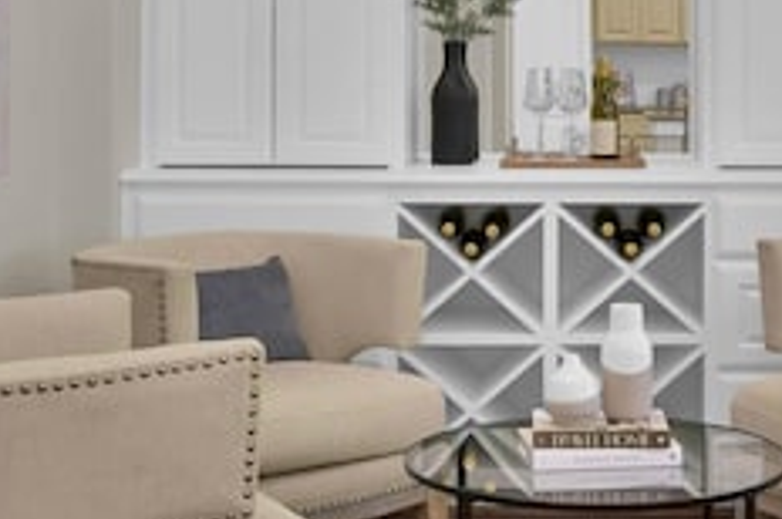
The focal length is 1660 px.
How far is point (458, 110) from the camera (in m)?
4.539
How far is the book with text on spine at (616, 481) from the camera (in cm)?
283.6
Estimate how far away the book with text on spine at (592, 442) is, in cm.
291.0
